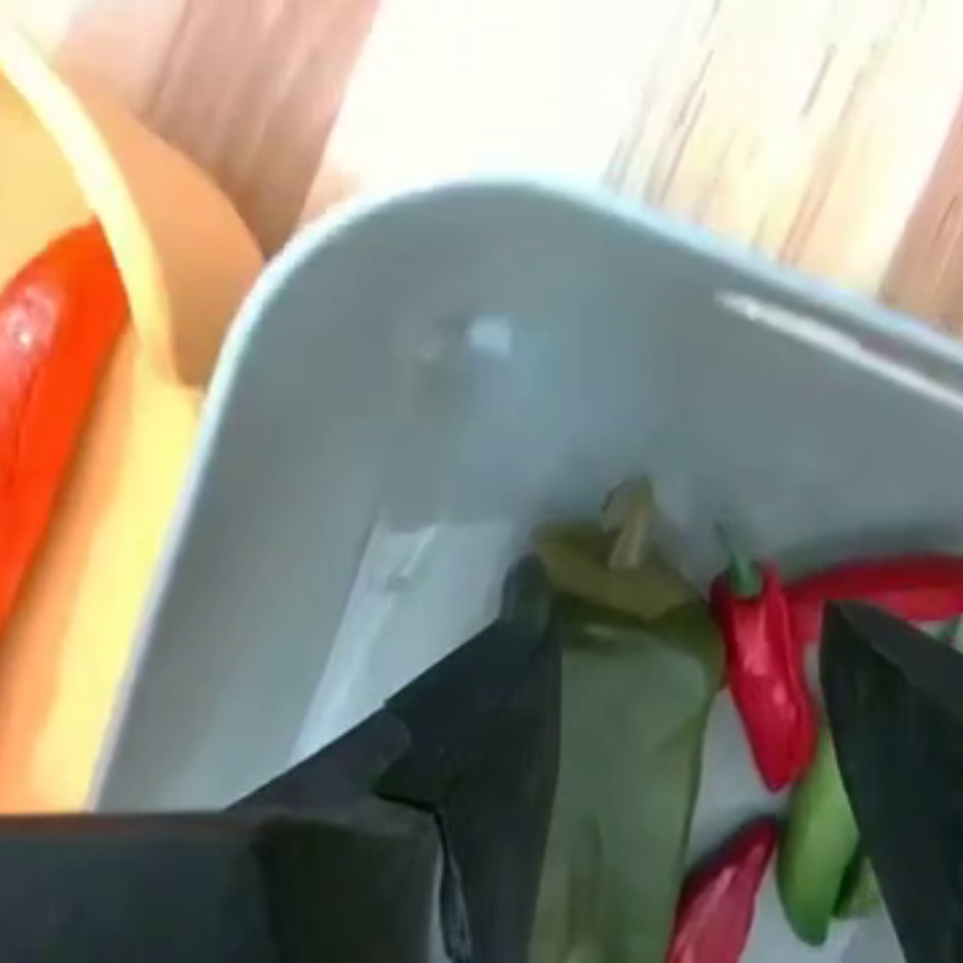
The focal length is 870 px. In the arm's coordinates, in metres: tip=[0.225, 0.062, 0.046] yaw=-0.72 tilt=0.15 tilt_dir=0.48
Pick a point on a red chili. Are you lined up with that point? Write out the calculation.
Red chili: pixel (750, 603)
Going straight down, the gripper lands at: (667, 574)
Error right in the picture ≈ 0.014 m
Error up in the picture ≈ -0.007 m
Picture right, in the arm's axes = (cos(yaw), sin(yaw)) = (cos(-0.72), sin(-0.72)) = (0.752, -0.659)
Picture up, in the arm's axes = (-sin(yaw), cos(yaw)) = (0.659, 0.752)
Move = error right * picture right + error up * picture up = 0.014 * (0.752, -0.659) + (-0.007) * (0.659, 0.752) = (0.006, -0.014) m
New position = tip + move = (0.225, 0.062) + (0.006, -0.014) = (0.231, 0.048) m
Distance to move = sqrt(0.006^2 + (-0.014)^2) = 0.015 m
Lined up (within 0.02 m)? 0.015 < 0.02, so yes
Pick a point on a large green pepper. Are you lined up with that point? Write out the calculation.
Large green pepper: pixel (600, 592)
Going straight down, the gripper lands at: (667, 574)
Error right in the picture ≈ -0.011 m
Error up in the picture ≈ -0.001 m
Picture right, in the arm's axes = (cos(yaw), sin(yaw)) = (cos(-0.72), sin(-0.72)) = (0.752, -0.659)
Picture up, in the arm's axes = (-sin(yaw), cos(yaw)) = (0.659, 0.752)
Move = error right * picture right + error up * picture up = -0.011 * (0.752, -0.659) + (-0.001) * (0.659, 0.752) = (-0.009, 0.006) m
New position = tip + move = (0.225, 0.062) + (-0.009, 0.006) = (0.216, 0.068) m
Distance to move = sqrt((-0.009)^2 + 0.006^2) = 0.011 m
Lined up (within 0.02 m)? 0.011 < 0.02, so yes
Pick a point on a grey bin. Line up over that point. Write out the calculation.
Grey bin: pixel (506, 346)
Going straight down, the gripper lands at: (667, 574)
Error right in the picture ≈ -0.025 m
Error up in the picture ≈ 0.035 m
Picture right, in the arm's axes = (cos(yaw), sin(yaw)) = (cos(-0.72), sin(-0.72)) = (0.752, -0.659)
Picture up, in the arm's axes = (-sin(yaw), cos(yaw)) = (0.659, 0.752)
Move = error right * picture right + error up * picture up = -0.025 * (0.752, -0.659) + 0.035 * (0.659, 0.752) = (0.004, 0.043) m
New position = tip + move = (0.225, 0.062) + (0.004, 0.043) = (0.229, 0.105) m
Distance to move = sqrt(0.004^2 + 0.043^2) = 0.043 m
Already lined up (within 0.02 m)? 0.043 >= 0.02, so no
